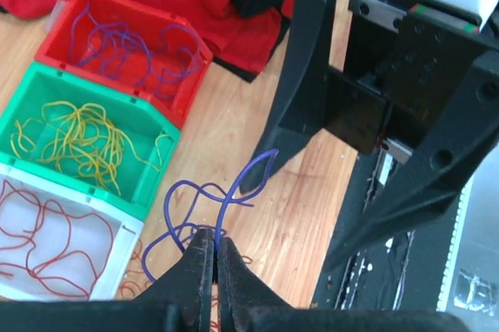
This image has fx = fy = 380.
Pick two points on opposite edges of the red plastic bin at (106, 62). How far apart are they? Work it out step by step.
Real size ≈ 18.2 cm
Edge pixels: (59, 15), (200, 82)
Apparent size = √((200 - 59)² + (82 - 15)²) = 156 px
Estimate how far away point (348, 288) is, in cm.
47.3
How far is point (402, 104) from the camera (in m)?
0.198
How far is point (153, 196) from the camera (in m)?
0.442
